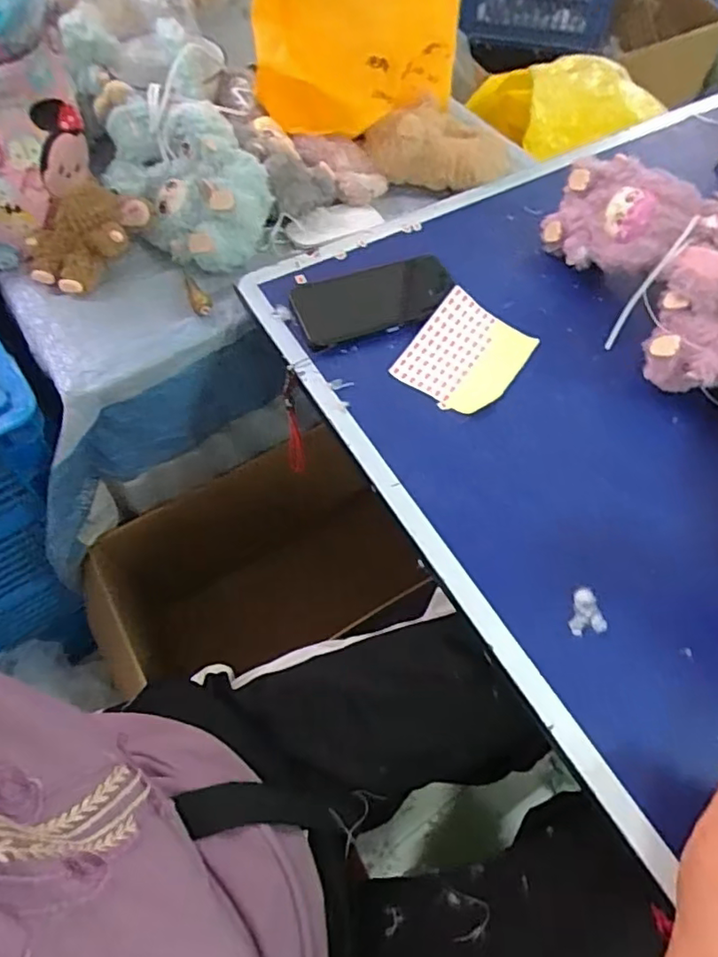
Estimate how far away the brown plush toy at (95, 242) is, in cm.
62.3
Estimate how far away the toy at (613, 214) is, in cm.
60.8
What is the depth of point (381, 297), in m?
0.590
